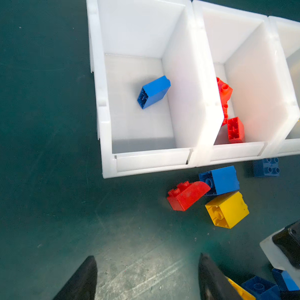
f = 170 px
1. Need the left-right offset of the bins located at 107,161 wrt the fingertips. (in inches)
1.5 to the left
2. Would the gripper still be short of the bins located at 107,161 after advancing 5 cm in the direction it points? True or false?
True
